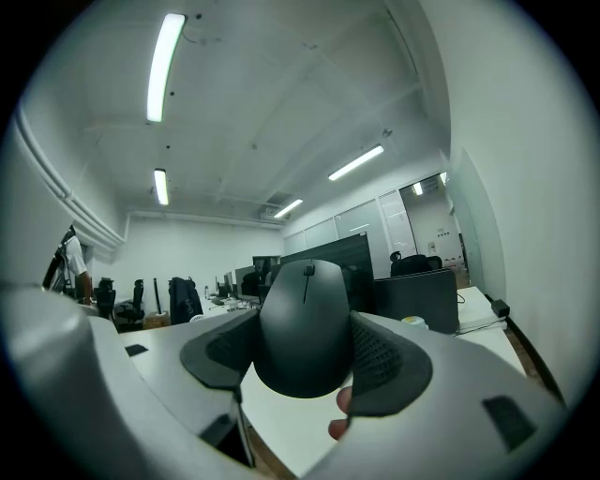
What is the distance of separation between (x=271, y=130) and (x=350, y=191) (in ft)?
8.830

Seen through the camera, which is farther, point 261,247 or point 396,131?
point 261,247

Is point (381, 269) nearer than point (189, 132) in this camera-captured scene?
No

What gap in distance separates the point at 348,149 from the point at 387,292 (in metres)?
4.079

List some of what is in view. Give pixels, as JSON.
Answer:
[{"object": "mouse", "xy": [305, 328]}]

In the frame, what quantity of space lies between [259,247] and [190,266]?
276.2 centimetres

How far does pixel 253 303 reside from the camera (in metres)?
1.475

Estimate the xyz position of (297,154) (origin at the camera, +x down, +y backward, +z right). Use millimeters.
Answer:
(-2357, -3466, -159)

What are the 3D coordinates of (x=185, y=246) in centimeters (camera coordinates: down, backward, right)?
(13.6, -398.5, -397.7)

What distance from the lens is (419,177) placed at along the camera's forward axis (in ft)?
8.630

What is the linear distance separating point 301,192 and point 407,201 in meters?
3.633

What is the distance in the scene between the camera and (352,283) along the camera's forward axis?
64.2cm

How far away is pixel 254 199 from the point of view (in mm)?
5286

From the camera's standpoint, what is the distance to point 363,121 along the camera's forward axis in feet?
8.406

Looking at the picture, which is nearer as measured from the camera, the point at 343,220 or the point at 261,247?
the point at 343,220

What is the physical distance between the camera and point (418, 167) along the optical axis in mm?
2626

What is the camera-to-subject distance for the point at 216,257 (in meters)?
4.664

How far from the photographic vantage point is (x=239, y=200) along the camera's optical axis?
183.76 inches
